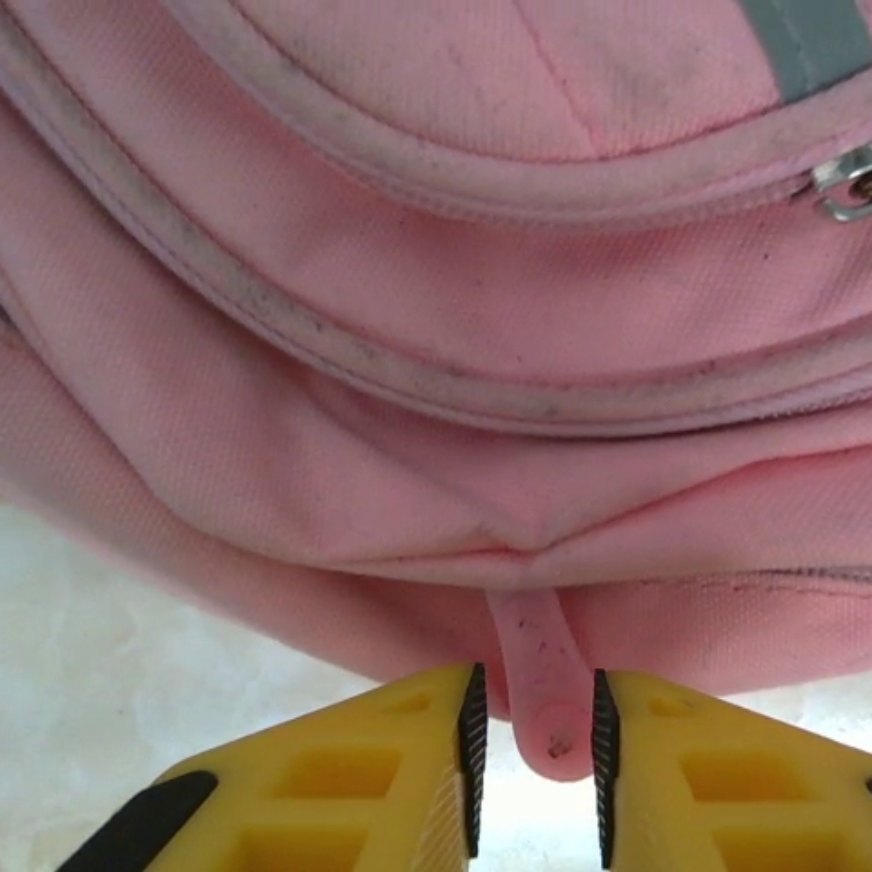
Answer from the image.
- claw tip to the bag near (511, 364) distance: 1.7 in.
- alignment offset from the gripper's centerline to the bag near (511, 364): Left by 0.1 in and up by 1.7 in.
